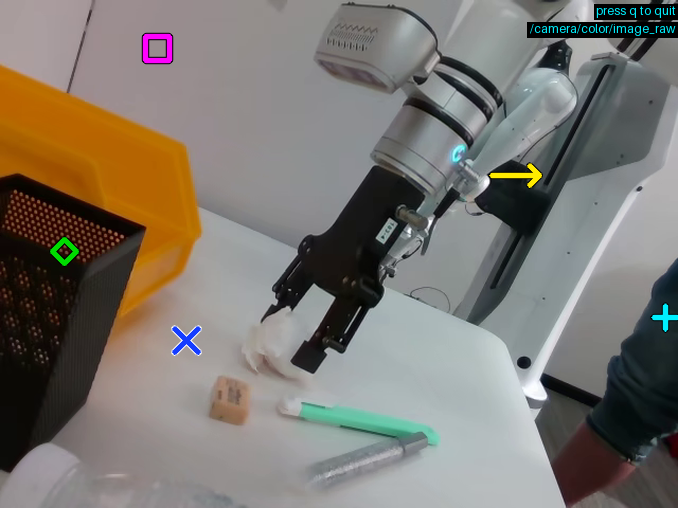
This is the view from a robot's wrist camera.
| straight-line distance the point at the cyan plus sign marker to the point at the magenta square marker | 110.2cm. |
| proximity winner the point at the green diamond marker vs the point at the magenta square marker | The point at the green diamond marker. |
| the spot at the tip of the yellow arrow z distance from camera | 196.1cm. |
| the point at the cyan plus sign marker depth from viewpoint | 131.8cm. |
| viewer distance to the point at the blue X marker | 47.3cm. |
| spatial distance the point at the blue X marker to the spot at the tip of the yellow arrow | 168.8cm. |
